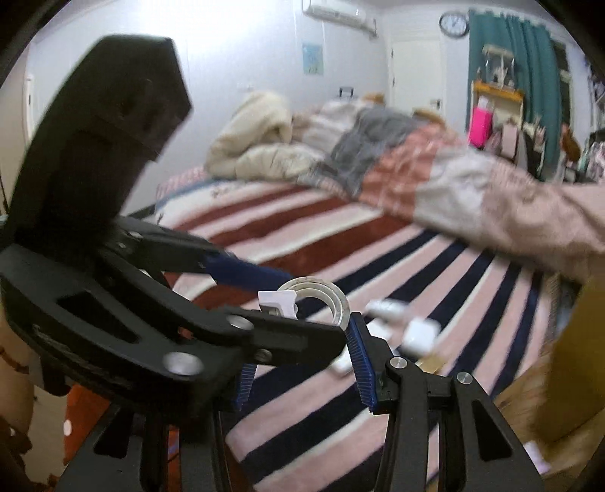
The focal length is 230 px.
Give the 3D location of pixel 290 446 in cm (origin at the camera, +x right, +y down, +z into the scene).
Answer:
(-1.1, 17.5, 16.5)

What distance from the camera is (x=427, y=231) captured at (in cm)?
46.1

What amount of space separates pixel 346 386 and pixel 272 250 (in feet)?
0.88

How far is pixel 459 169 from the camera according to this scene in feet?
1.40

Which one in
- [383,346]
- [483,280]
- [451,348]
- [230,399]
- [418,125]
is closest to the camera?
[230,399]

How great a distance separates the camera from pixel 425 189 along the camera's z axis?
456 mm

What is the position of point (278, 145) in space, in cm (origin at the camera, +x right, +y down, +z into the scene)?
(-7.7, -37.0, 69.9)

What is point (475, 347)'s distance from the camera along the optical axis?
226mm

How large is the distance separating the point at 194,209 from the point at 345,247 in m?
0.42

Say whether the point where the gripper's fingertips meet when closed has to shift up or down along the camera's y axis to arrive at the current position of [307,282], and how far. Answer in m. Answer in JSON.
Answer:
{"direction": "up", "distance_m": 0.023}

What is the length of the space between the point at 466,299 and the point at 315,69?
276.4 centimetres

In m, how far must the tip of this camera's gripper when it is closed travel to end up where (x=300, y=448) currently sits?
0.14

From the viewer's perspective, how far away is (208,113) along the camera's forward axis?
1.74 meters

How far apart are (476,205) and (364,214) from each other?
10.38 inches

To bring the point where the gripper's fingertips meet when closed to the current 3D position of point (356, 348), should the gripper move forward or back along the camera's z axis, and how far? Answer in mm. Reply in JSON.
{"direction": "back", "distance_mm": 37}

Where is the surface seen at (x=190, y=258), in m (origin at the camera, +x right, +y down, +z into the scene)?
(-0.058, 0.000, 0.113)

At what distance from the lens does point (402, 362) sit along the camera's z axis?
2.88 inches

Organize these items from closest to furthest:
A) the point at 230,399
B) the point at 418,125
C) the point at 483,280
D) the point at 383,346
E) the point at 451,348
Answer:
the point at 230,399
the point at 383,346
the point at 451,348
the point at 483,280
the point at 418,125

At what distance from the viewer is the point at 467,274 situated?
0.34 meters

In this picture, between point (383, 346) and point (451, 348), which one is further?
point (451, 348)

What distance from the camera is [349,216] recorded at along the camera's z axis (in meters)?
0.52

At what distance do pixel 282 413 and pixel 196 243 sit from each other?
183 millimetres

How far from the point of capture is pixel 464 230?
0.40m

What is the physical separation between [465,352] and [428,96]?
332.8 cm

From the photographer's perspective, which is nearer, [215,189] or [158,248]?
[158,248]

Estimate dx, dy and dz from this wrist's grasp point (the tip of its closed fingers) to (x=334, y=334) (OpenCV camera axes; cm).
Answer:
(1.0, -1.0, -5.1)
